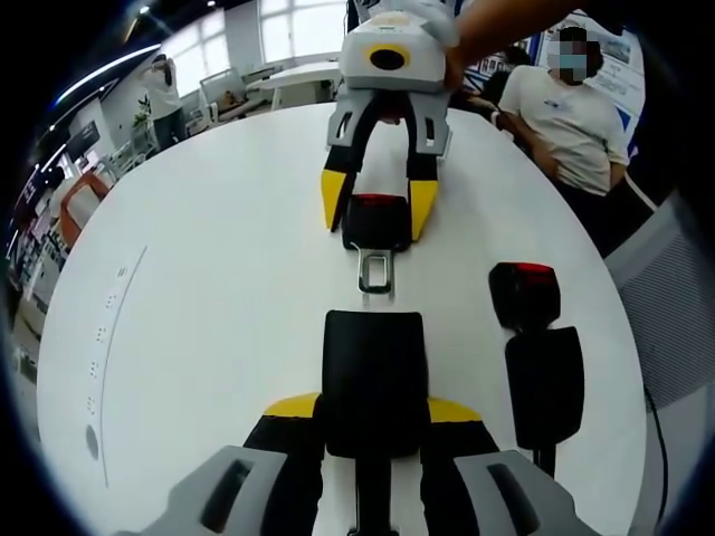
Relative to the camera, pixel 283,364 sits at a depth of 0.131 m.
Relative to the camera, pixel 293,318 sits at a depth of 0.148 m.
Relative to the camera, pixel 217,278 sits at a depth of 0.164 m.
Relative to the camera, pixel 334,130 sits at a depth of 0.169 m.
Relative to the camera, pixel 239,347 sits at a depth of 0.135 m.
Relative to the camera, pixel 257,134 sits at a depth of 0.339 m.
